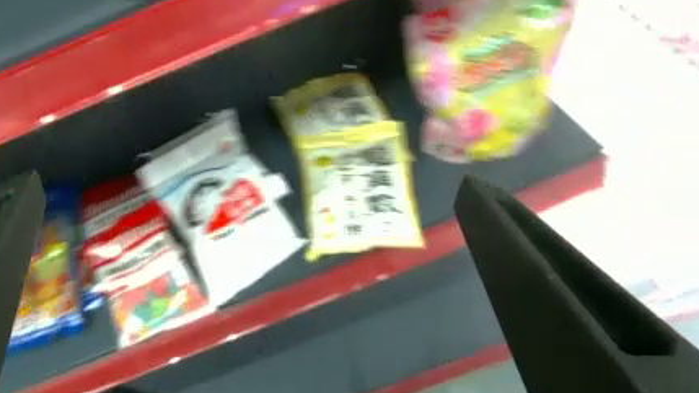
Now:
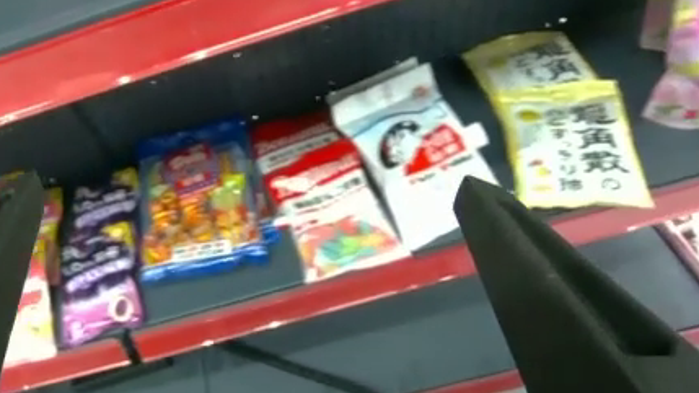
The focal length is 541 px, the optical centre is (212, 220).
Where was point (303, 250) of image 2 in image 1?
[117, 316]
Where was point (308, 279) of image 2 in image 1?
[122, 344]
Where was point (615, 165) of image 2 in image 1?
[390, 207]
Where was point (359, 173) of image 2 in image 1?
[163, 235]
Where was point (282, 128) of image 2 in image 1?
[106, 190]
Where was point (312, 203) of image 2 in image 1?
[123, 268]
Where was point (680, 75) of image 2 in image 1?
[436, 119]
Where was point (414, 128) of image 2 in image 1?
[216, 184]
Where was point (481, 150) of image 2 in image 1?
[278, 201]
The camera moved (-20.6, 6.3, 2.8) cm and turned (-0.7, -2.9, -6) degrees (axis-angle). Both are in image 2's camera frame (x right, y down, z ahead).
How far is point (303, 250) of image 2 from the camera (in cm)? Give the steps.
In image 1: (117, 316)
Lens distortion: small
Corrected for the turn = (117, 316) rotated by (0.7, 2.9, 6) degrees = (136, 300)
Parallax in x = 136 - 303 = -167 px
Pixels from centre = 136 - 212 = -76 px
Depth = (focal length * move right - pixels from centre * move ahead) / parallax = (541 * (-20.6) - (-76) * 2.8) / (-167) = (-11144.6 - (-212.8)) / (-167) = -10931.8 / (-167) = 65.5 cm
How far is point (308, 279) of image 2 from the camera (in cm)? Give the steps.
In image 1: (122, 344)
Lens distortion: small
Corrected for the turn = (122, 344) rotated by (0.7, 2.9, 6) degrees = (138, 328)
Parallax in x = 138 - 308 = -170 px
Pixels from centre = 138 - 212 = -74 px
Depth = (focal length * move right - pixels from centre * move ahead) / parallax = (541 * (-20.6) - (-74) * 2.8) / (-170) = (-11144.6 - (-207.2)) / (-170) = -10937.4 / (-170) = 64.3 cm
